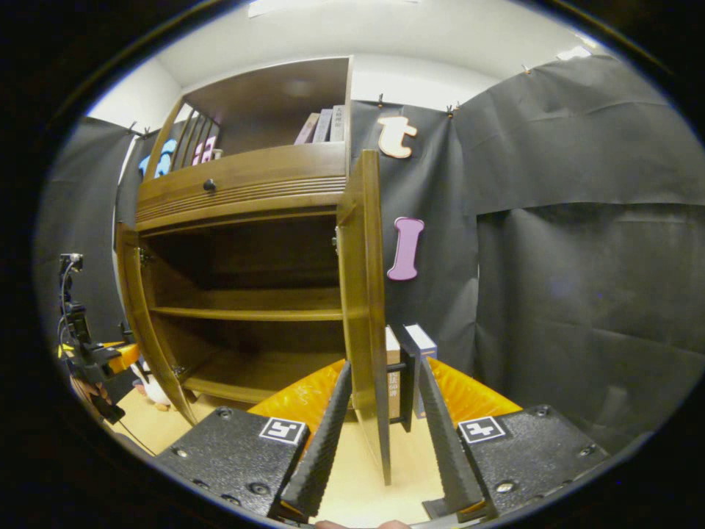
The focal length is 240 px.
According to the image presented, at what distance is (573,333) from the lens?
1.561ft

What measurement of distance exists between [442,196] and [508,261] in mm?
541

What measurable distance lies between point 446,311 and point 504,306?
0.367 meters

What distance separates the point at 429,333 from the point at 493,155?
1119 mm

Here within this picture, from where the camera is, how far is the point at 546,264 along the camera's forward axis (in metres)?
0.622

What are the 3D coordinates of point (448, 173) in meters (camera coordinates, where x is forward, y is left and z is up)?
(1.146, -0.519, 0.582)

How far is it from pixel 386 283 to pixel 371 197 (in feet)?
3.420

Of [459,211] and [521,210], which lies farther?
[459,211]

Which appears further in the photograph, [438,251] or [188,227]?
[438,251]

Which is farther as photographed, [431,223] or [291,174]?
[431,223]

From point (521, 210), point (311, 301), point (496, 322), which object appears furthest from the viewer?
point (496, 322)

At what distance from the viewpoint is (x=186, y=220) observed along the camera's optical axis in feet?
1.380

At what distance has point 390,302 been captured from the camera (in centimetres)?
119.4

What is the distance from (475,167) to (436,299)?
838 mm

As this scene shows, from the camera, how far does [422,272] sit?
1.181 meters

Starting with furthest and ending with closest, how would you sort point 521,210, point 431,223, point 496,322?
point 431,223, point 496,322, point 521,210

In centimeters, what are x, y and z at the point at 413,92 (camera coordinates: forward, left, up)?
(110.0, -33.9, 127.6)

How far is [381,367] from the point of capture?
0.168m

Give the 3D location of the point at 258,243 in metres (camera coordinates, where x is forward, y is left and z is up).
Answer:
(0.850, 0.363, 0.091)

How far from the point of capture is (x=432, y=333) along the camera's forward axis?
1.232 m

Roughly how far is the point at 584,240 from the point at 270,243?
1.089 meters

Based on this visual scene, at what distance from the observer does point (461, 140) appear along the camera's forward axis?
3.568 ft

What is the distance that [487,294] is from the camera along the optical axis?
1.038 metres
